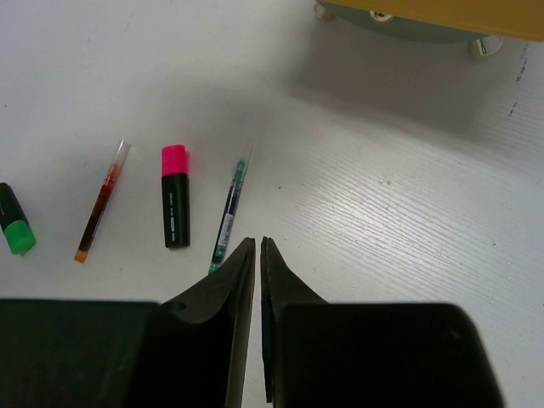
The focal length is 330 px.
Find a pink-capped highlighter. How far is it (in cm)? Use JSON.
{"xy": [174, 155], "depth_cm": 33.9}
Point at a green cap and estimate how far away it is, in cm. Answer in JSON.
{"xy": [19, 235], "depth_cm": 37.4}
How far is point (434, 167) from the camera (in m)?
0.276
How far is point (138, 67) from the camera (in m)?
0.411
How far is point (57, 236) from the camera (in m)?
0.377
